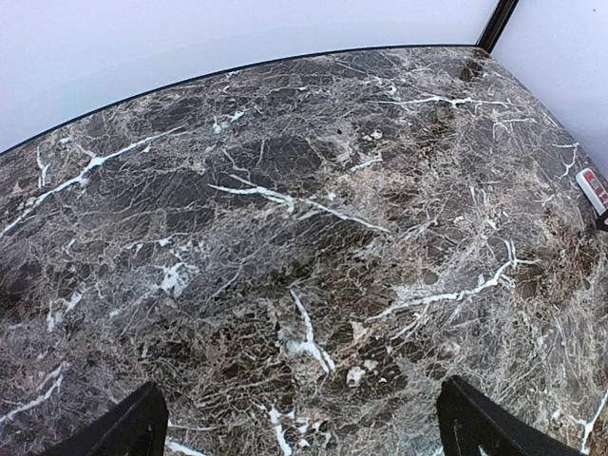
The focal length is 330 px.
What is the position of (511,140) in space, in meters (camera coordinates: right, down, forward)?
(0.320, -0.133, 0.400)

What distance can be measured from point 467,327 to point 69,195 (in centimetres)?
39.7

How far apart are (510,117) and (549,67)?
10.08 inches

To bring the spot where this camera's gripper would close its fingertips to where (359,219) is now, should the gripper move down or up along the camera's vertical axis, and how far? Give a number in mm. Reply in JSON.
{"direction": "up", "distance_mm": 63}

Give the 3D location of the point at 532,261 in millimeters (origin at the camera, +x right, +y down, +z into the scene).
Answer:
(263, 36, 297)

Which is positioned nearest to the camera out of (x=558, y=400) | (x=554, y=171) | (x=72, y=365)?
(x=72, y=365)

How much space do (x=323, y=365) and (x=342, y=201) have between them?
148 mm

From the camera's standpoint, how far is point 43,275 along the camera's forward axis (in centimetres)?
22.8

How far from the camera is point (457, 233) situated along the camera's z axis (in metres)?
0.302

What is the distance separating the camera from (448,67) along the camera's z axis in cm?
47.4

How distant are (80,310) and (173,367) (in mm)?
94

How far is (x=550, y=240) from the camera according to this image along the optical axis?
1.036ft

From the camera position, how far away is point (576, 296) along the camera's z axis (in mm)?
282

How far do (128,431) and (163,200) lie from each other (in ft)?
0.784

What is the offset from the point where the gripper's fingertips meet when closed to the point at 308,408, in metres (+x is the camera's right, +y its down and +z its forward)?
(0.006, 0.074, 0.118)

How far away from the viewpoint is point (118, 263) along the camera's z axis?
9.65 inches

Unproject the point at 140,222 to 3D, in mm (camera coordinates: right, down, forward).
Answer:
(-138, -6, 266)

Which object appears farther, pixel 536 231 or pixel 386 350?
pixel 536 231

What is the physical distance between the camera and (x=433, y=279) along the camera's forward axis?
10.75 inches

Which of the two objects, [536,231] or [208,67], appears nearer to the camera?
[536,231]

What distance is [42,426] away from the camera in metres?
0.169

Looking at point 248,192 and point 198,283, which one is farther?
point 248,192

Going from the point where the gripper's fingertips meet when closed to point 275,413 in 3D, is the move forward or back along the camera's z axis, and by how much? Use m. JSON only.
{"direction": "forward", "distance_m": 0.114}

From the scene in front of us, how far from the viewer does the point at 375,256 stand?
27.7cm

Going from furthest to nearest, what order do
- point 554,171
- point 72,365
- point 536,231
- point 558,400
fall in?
1. point 554,171
2. point 536,231
3. point 558,400
4. point 72,365

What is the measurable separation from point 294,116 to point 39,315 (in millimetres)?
327

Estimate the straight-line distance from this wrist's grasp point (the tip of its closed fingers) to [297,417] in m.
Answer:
0.139
